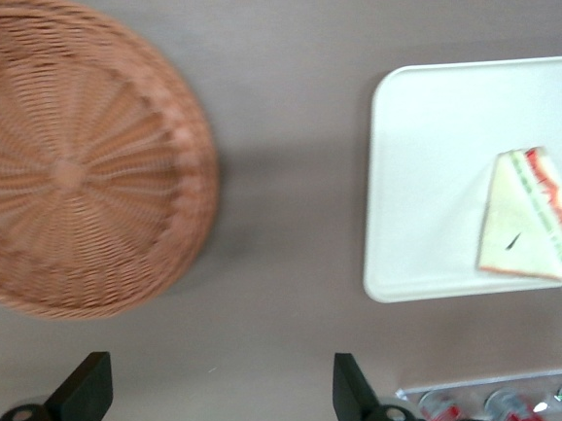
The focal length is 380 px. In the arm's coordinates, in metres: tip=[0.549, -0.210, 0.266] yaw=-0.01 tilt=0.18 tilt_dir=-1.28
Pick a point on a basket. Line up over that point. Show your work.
Basket: pixel (66, 192)
Spot straight below the gripper: (228, 205)
Error right in the image: about -0.169 m
Error up in the image: about 0.019 m
Image right, in the arm's axes = (cos(yaw), sin(yaw)) = (cos(-0.01), sin(-0.01)) = (1.000, -0.010)
Image up, in the arm's axes = (-sin(yaw), cos(yaw)) = (0.010, 1.000)
Move = error right * image right + error up * image up = -0.169 * (1.000, -0.010) + 0.019 * (0.010, 1.000) = (-0.169, 0.021) m
Target = tip + move = (0.549, -0.210) + (-0.169, 0.021) = (0.380, -0.189) m
Distance to move = sqrt((-0.169)^2 + 0.021^2) = 0.170 m
Already lined up (within 0.02 m)? 0.170 >= 0.02, so no
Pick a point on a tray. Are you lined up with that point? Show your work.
Tray: pixel (437, 192)
Spot straight below the gripper: (228, 205)
Error right in the image: about 0.235 m
Error up in the image: about 0.009 m
Image right, in the arm's axes = (cos(yaw), sin(yaw)) = (cos(-0.01), sin(-0.01)) = (1.000, -0.010)
Image up, in the arm's axes = (-sin(yaw), cos(yaw)) = (0.010, 1.000)
Move = error right * image right + error up * image up = 0.235 * (1.000, -0.010) + 0.009 * (0.010, 1.000) = (0.235, 0.007) m
Target = tip + move = (0.549, -0.210) + (0.235, 0.007) = (0.784, -0.203) m
Distance to move = sqrt(0.235^2 + 0.007^2) = 0.235 m
Lined up (within 0.02 m)? 0.235 >= 0.02, so no
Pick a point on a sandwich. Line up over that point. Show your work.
Sandwich: pixel (519, 228)
Spot straight below the gripper: (228, 205)
Error right in the image: about 0.342 m
Error up in the image: about -0.035 m
Image right, in the arm's axes = (cos(yaw), sin(yaw)) = (cos(-0.01), sin(-0.01)) = (1.000, -0.010)
Image up, in the arm's axes = (-sin(yaw), cos(yaw)) = (0.010, 1.000)
Move = error right * image right + error up * image up = 0.342 * (1.000, -0.010) + (-0.035) * (0.010, 1.000) = (0.342, -0.038) m
Target = tip + move = (0.549, -0.210) + (0.342, -0.038) = (0.891, -0.248) m
Distance to move = sqrt(0.342^2 + (-0.038)^2) = 0.344 m
Already lined up (within 0.02 m)? 0.344 >= 0.02, so no
